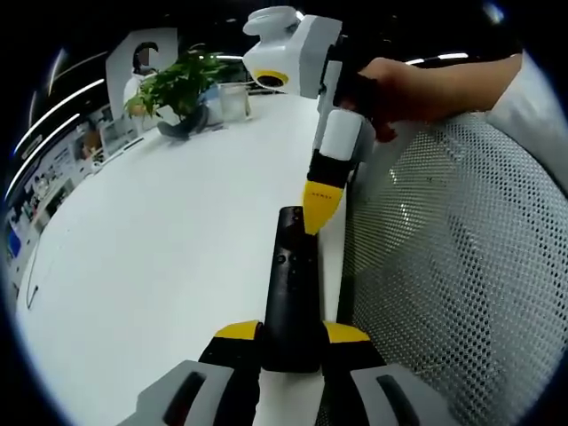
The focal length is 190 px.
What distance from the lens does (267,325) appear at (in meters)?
0.103

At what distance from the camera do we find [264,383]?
0.093m

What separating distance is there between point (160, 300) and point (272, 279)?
0.369 ft

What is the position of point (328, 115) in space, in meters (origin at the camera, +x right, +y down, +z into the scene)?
(0.021, -0.065, 0.095)

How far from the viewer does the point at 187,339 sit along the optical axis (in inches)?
4.35

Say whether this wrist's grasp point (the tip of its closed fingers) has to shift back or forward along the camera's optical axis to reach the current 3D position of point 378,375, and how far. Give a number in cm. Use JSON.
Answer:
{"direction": "back", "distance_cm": 7.5}

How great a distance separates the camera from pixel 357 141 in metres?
0.100

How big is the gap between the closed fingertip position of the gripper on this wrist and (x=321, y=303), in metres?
0.028

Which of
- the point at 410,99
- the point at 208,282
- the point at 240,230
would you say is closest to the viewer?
the point at 410,99

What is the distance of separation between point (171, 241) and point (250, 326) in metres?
0.149

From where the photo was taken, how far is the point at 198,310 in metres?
0.129

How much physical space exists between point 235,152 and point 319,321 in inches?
13.21

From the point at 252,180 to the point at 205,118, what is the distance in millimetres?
410

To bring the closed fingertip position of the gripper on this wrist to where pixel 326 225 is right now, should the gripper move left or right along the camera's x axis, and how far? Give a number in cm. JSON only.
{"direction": "right", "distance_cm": 3.6}

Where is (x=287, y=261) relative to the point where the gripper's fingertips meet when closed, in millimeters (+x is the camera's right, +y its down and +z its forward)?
(-1, -26, 8)

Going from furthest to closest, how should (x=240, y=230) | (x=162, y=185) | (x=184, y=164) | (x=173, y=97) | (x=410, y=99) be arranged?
(x=173, y=97) > (x=184, y=164) > (x=162, y=185) > (x=240, y=230) > (x=410, y=99)

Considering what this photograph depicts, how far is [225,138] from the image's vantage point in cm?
40.9

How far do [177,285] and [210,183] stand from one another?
0.554ft

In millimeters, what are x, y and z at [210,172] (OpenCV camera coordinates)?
(-139, -92, 284)

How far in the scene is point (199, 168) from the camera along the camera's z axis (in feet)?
0.987

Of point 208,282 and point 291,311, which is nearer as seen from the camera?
point 291,311

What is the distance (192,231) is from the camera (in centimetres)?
19.2

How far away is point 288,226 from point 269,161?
0.187m

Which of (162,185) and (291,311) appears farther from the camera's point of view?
(162,185)

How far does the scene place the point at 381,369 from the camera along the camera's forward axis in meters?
0.053

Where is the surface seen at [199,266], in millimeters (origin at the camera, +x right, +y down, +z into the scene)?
(-89, 37, 159)
